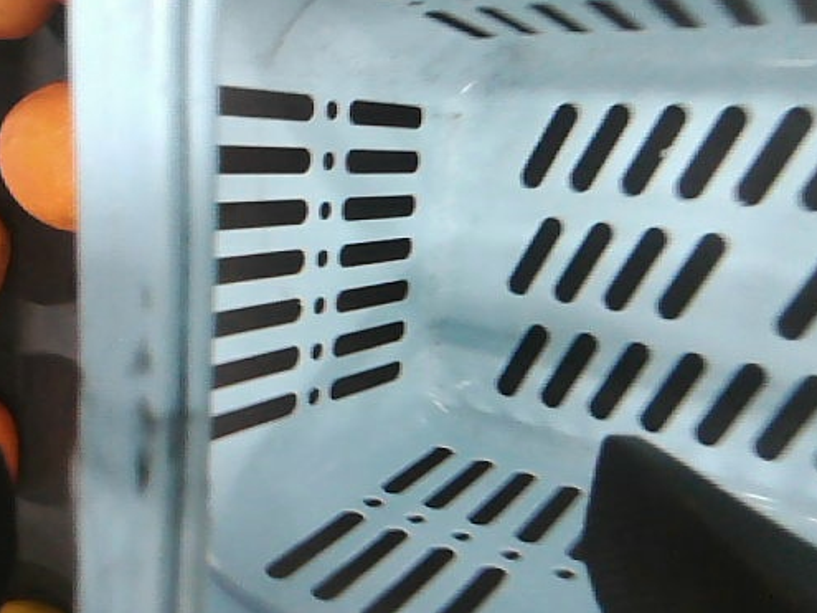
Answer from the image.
**Question:** Would a 30 cm advance of the TCP along its approach vector fall short of the basket?
**Answer:** No.

**Question:** How far must the arm move sideways so the gripper is aligned with the basket (cm)? No need to be exact.
**Answer:** right by 8

